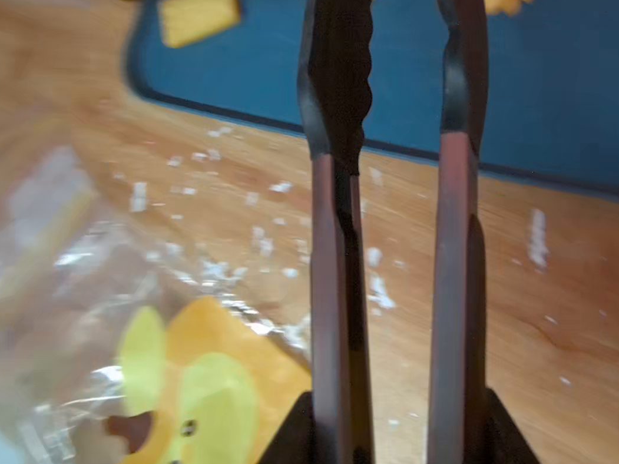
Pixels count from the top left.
Estimate how far from the lens pixel (106, 68) is. In cm, please. Just the number.
32.7
Does the camera see pixel (148, 321) at a greater distance than pixel (531, 63)? (Y/N)
Y
does pixel (391, 348) sit further than 13 cm away from the lens
(Y/N)
Y
In this picture, how far from the camera is pixel (520, 333) in cm? Just the number.
19.3
Which of pixel (604, 443) and pixel (323, 459) is at the greater distance from the camera?
pixel (604, 443)
How far is pixel (604, 443) to pixel (520, 333) in cm? Just the number.
5.8
